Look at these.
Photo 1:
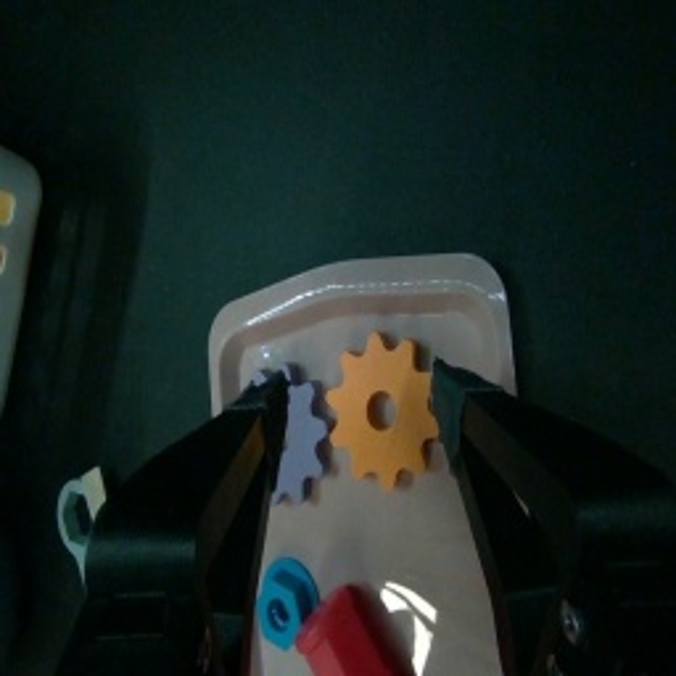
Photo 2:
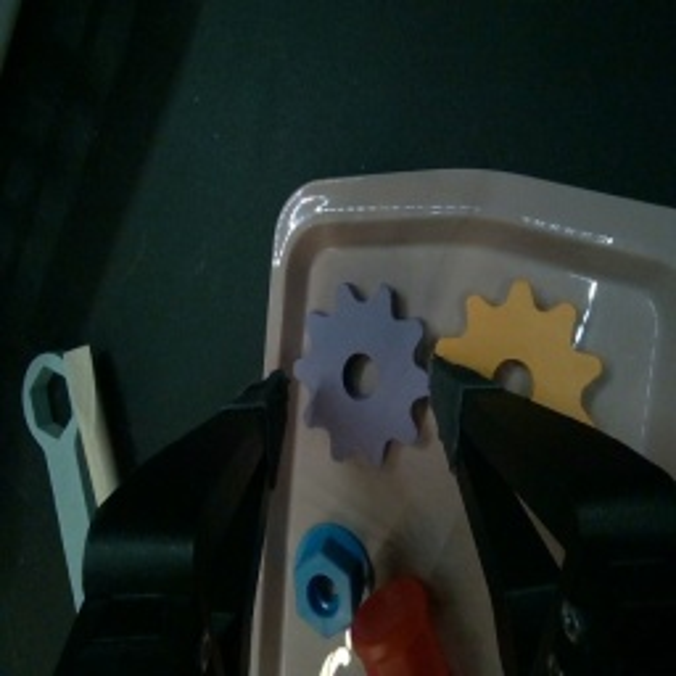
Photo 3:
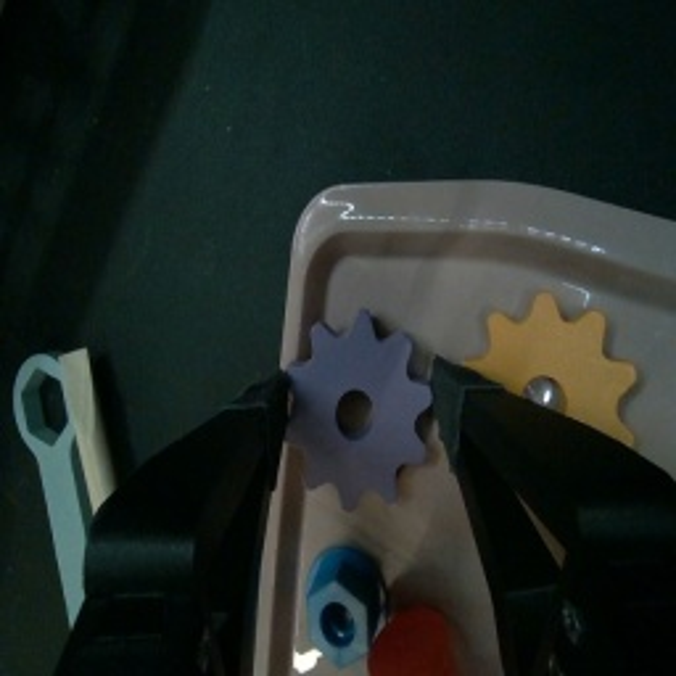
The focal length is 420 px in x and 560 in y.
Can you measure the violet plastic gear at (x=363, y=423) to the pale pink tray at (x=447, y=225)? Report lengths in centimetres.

6.0 cm

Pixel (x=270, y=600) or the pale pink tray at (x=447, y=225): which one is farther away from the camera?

Pixel (x=270, y=600)

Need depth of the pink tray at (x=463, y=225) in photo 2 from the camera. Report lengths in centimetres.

14.6 cm

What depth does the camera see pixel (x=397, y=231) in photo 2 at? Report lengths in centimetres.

15.4 cm

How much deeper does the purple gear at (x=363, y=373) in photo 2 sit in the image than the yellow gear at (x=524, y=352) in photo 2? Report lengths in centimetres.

2.2 cm

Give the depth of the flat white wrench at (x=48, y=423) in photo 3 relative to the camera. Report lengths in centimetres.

20.1 cm

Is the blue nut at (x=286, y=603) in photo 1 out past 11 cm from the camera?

Yes

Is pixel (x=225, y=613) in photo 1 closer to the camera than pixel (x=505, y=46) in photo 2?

Yes

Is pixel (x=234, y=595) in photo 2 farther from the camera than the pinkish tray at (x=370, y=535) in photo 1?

No

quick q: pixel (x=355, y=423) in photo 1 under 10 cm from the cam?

No

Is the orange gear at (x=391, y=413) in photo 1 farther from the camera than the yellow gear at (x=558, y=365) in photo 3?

Yes

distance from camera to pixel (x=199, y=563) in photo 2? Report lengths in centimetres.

7.2 cm

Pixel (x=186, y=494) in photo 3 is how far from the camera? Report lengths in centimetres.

7.8 cm

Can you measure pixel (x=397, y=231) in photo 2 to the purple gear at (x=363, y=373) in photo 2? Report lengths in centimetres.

4.3 cm

